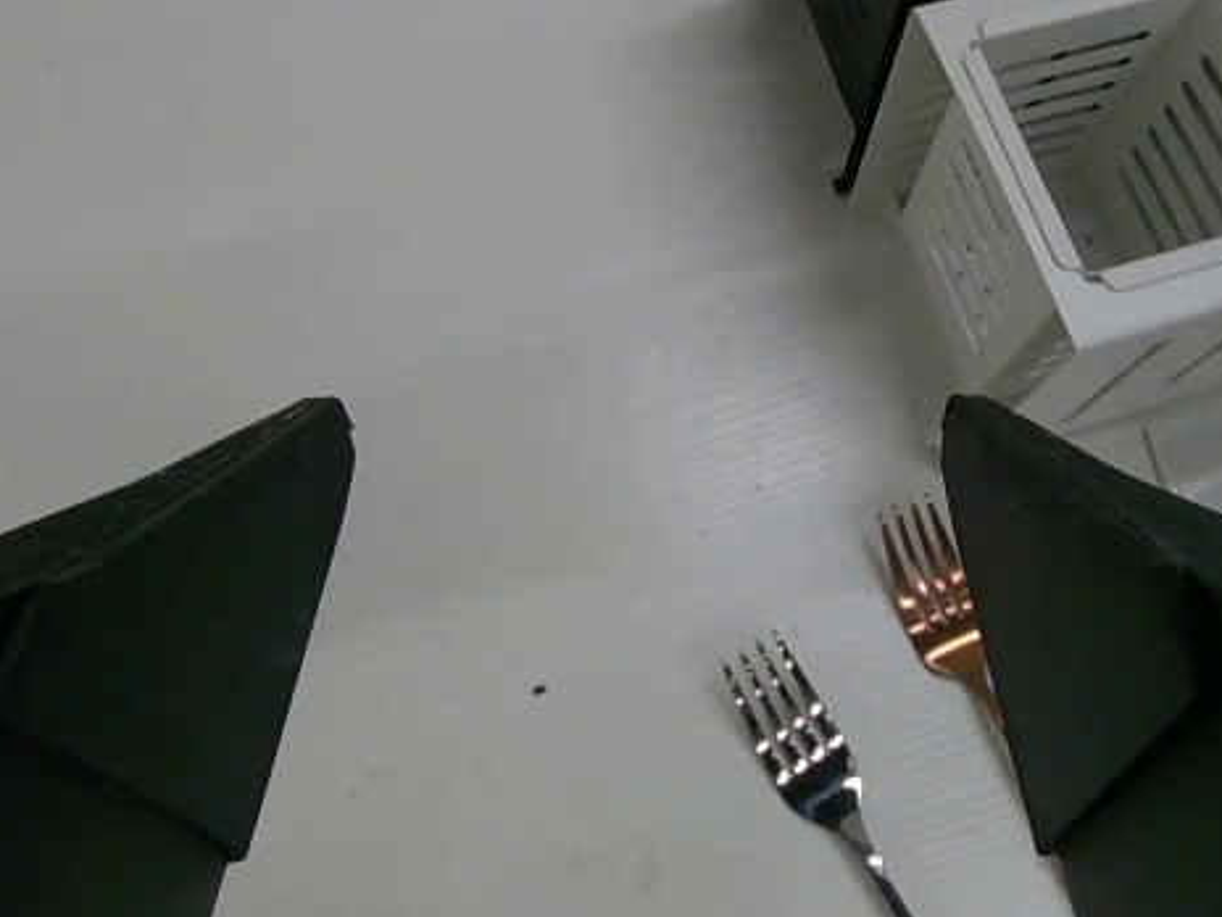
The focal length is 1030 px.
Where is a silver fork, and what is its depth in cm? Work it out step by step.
Position in the image: (804, 752)
Edge pixels: (793, 807), (856, 770)
Apparent span = sqrt((856 - 793)^2 + (807 - 770)^2) = 73 px
Physical span: about 2.3 cm
Depth = focal length * physical span / apparent span = 1030 * 2.3 / 73 = 32.5 cm
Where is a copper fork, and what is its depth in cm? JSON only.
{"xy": [925, 570], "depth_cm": 35.0}
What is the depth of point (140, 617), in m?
0.091
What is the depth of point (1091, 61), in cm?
31.0
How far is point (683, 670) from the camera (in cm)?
33.9
